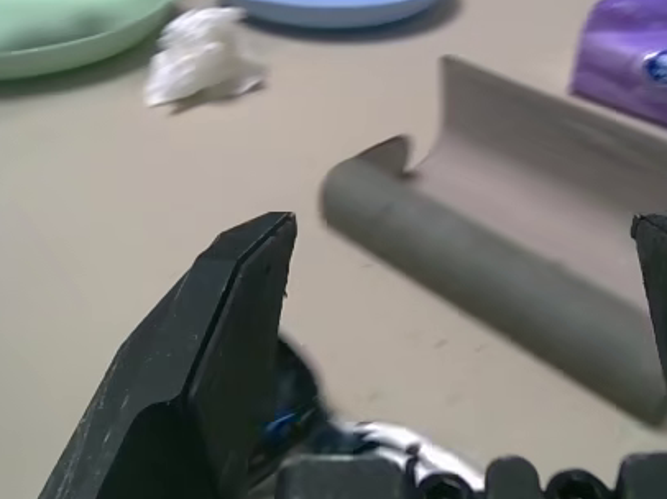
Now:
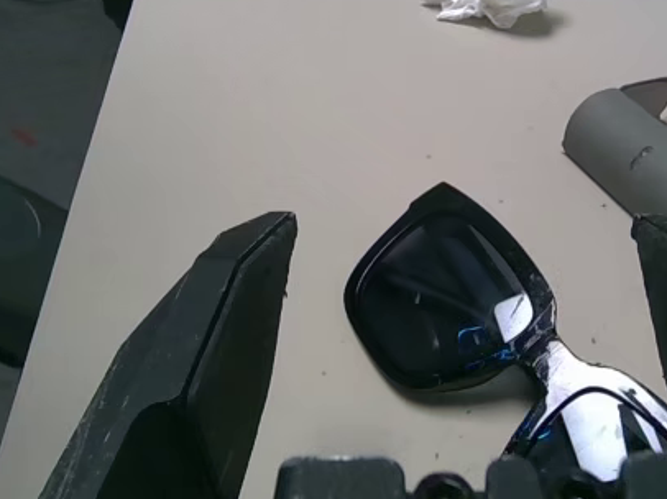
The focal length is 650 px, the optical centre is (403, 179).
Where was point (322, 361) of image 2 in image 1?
out of view
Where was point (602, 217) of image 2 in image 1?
[364, 277]
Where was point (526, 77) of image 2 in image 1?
[279, 161]
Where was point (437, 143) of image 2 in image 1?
[200, 248]
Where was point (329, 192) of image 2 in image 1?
[92, 329]
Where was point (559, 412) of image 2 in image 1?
hidden
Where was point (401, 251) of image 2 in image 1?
hidden
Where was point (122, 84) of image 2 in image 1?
out of view
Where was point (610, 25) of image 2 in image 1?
[351, 94]
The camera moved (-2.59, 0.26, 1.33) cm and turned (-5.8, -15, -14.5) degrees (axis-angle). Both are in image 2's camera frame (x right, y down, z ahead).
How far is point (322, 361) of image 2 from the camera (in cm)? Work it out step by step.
Match in image 1: out of view, so can't triangulate
Estimated depth ≈ 17.6 cm
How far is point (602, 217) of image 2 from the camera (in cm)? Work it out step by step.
Match in image 1: (364, 277)
Lens distortion: small
Without the rotation = (364, 277) rotated by (5.8, 15, 14.5) degrees = (519, 220)
Disparity in x = 519 - 602 = -83 px
Pixels from centre = 519 - 403 = 116 px
Depth = (focal length * move right - pixels from centre * move ahead) / disparity = (650 * (-2.59) - 116 * 1.33) / (-83) = (-1683.5 - 154.28) / (-83) = -1837.78 / (-83) = 22.1 cm
